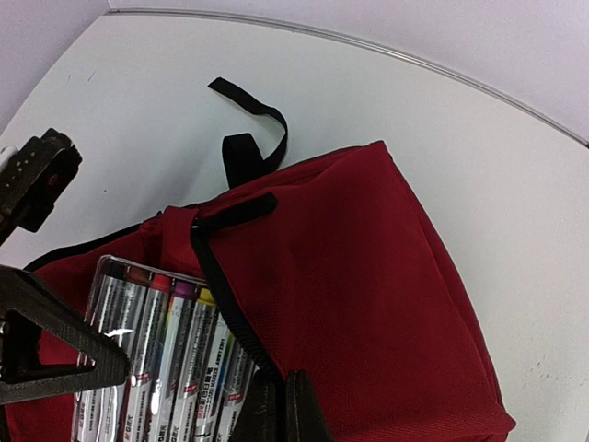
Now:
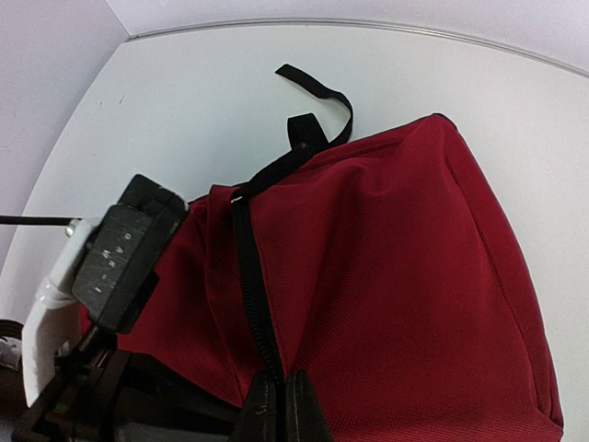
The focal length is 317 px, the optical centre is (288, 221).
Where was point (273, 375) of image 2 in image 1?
on the gripper
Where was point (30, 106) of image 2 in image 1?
out of view
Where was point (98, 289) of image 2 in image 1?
on the gripper
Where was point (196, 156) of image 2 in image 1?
[160, 151]
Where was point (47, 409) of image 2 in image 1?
on the gripper
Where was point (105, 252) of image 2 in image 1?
moved
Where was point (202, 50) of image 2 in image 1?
[181, 38]
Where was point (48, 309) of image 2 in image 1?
moved
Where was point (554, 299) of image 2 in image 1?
[496, 339]
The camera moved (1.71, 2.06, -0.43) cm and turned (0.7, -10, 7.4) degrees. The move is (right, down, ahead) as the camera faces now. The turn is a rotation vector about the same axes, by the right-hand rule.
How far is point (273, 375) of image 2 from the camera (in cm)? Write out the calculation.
Same point in image 1: it moves with the camera, so can't triangulate
Depth by eye ≈ 8.7 cm
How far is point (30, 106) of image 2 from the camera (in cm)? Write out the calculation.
Same point in image 1: out of view, so can't triangulate
Depth by eye ≈ 47.0 cm
